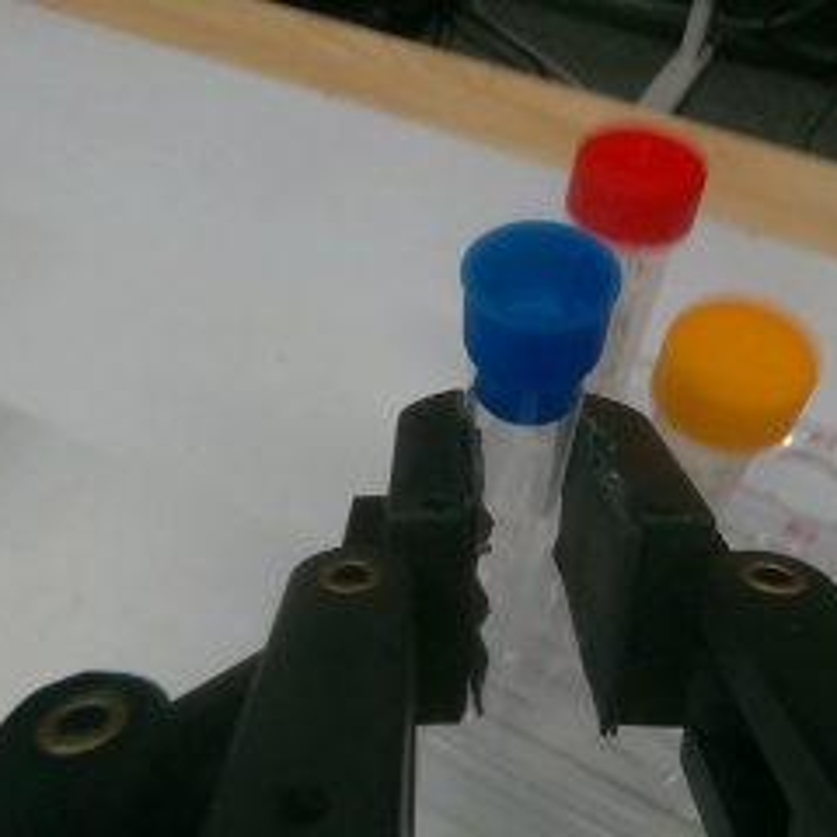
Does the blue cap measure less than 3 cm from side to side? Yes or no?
yes
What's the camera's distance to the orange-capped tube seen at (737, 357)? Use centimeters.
10.1 cm
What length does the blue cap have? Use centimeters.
1.9 cm
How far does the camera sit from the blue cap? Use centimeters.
6.4 cm
